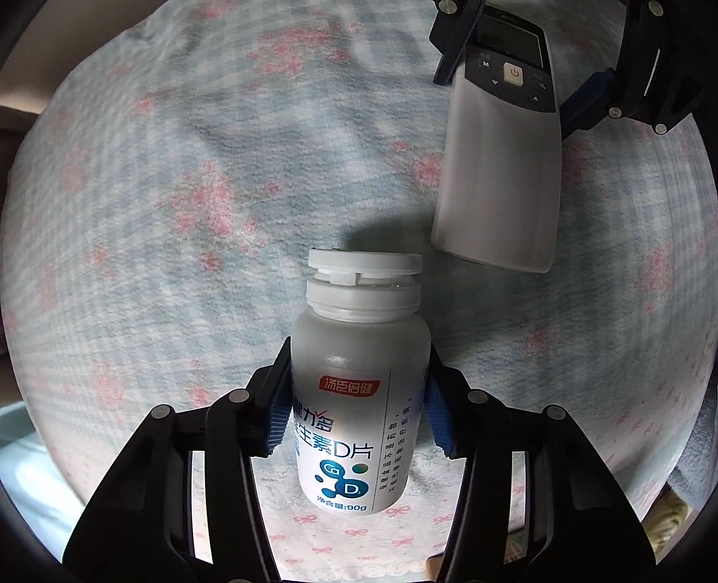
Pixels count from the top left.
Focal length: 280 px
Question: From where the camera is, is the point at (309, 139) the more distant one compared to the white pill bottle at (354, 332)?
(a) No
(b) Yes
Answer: (b) Yes

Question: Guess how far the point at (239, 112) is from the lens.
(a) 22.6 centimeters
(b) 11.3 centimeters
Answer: (b) 11.3 centimeters

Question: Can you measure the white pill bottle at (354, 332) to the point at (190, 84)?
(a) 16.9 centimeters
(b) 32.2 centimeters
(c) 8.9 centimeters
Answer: (a) 16.9 centimeters

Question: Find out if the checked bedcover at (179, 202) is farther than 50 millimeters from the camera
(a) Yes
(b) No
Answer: (a) Yes

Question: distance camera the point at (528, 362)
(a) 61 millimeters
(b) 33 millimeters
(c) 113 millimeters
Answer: (c) 113 millimeters

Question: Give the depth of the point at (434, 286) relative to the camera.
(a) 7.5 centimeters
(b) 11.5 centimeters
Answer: (b) 11.5 centimeters

